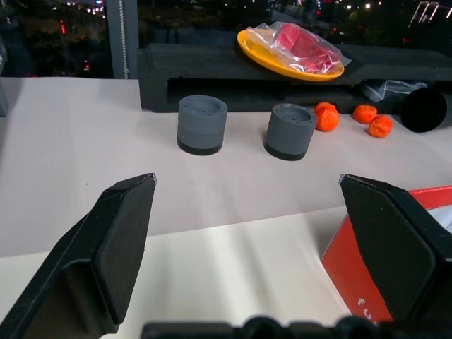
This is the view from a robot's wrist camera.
What depth does the camera see the grey cylinder at <291, 128> at, in inches? -> Close to 13.9 in.
need width of the grey cylinder at <291, 128>
Answer in inches. -> Close to 2.3 in.
